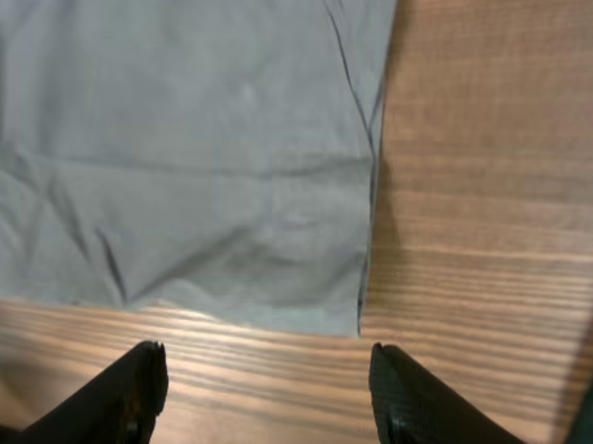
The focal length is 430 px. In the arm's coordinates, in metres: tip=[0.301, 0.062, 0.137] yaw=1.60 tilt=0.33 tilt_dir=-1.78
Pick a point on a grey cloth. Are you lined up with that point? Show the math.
Grey cloth: pixel (119, 122)
Going straight down, the gripper lands at: (357, 180)
Gap right in the image: about -0.152 m
Gap up in the image: about 0.023 m
Image right, in the arm's axes = (cos(yaw), sin(yaw)) = (cos(1.60), sin(1.60)) = (-0.029, 1.000)
Image up, in the arm's axes = (-sin(yaw), cos(yaw)) = (-1.000, -0.029)
Move = gap right * image right + gap up * image up = -0.152 * (-0.029, 1.000) + 0.023 * (-1.000, -0.029) = (-0.019, -0.153) m
New position = tip + move = (0.301, 0.062) + (-0.019, -0.153) = (0.282, -0.091) m
Distance to move = sqrt((-0.019)^2 + (-0.153)^2) = 0.154 m
Lined up (within 0.02 m)? 0.154 >= 0.02, so no
